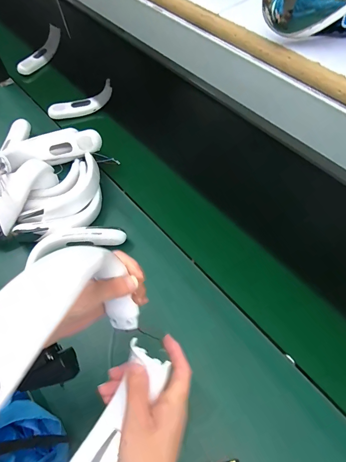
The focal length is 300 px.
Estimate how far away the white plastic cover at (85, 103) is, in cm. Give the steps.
Opposite edges: (49, 117), (112, 88)
True size ≈ 20.0 cm
Size in pixels = sqrt((112 - 49)^2 + (117 - 88)^2) = 69 px
Distance from the camera = focal length * true size / size in pixels = 300 * 20.0 / 69 = 87.0 cm
